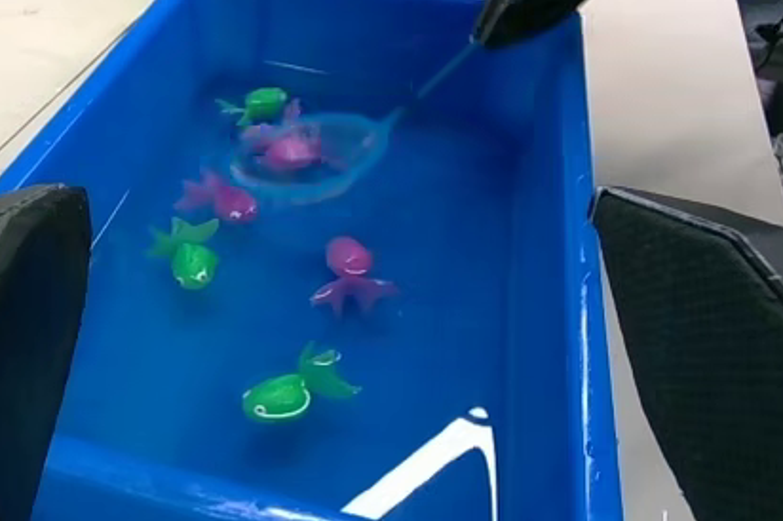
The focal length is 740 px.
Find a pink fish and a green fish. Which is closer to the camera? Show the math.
Pink fish: pixel (234, 204), depth: about 32.2 cm
Green fish: pixel (280, 398), depth: about 24.3 cm
Compare the depths: 24.3 < 32.2
Closer: green fish
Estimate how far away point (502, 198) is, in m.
0.330
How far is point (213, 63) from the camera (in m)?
0.379
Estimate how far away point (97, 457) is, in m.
0.171
